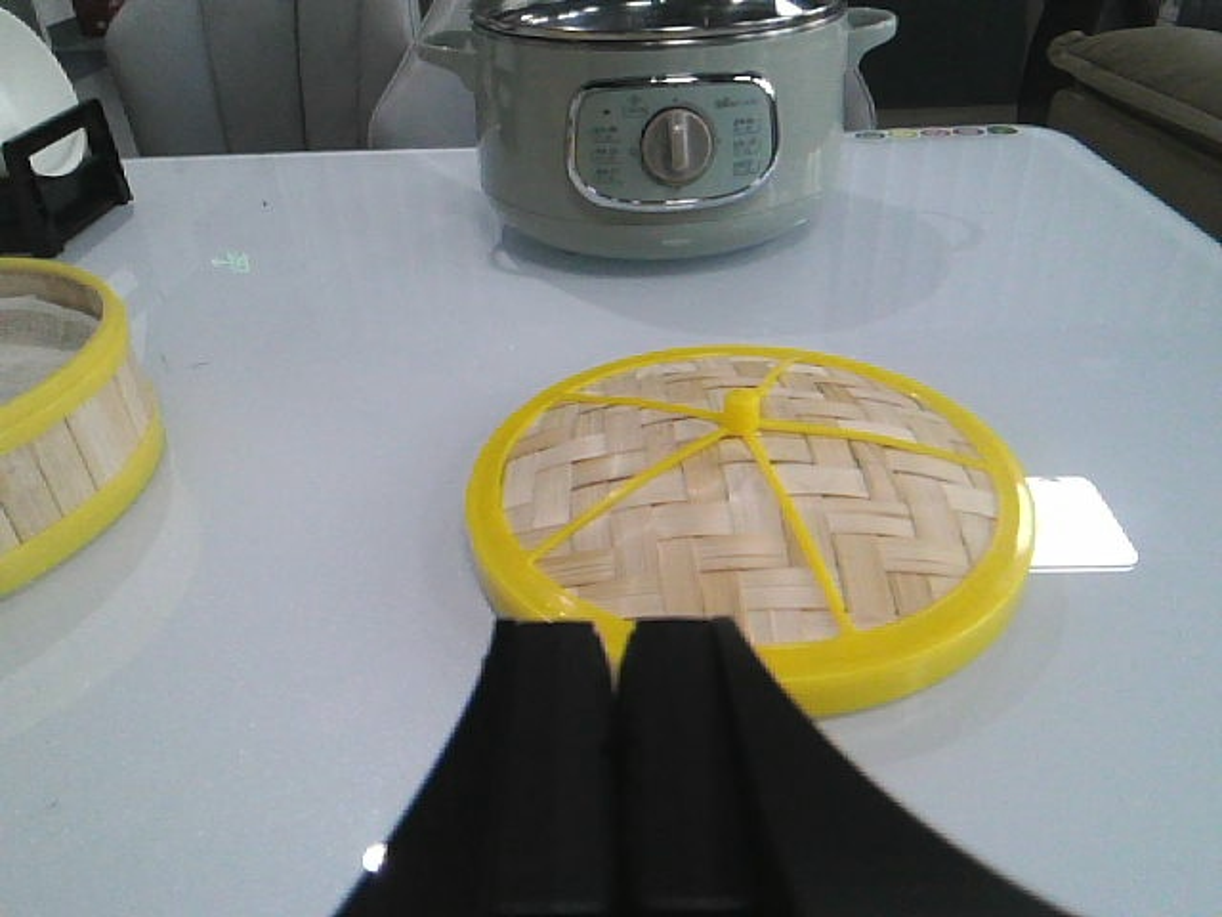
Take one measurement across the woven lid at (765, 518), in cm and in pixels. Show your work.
Physical span ≈ 21.7 cm
Endpoints: (488, 440), (1019, 590)
Apparent span = √((1019 − 488)² + (590 − 440)²) = 552 px
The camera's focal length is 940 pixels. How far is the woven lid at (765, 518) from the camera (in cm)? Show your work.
Distance = focal length × physical span ÷ apparent span = 940 × 21.7 ÷ 552 = 37.0 cm
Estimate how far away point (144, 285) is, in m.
0.63
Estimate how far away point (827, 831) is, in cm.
7.2
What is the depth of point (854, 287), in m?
0.58
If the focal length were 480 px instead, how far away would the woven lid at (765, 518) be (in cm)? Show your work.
Distance = focal length × physical span ÷ apparent span = 480 × 21.7 ÷ 552 = 18.9 cm
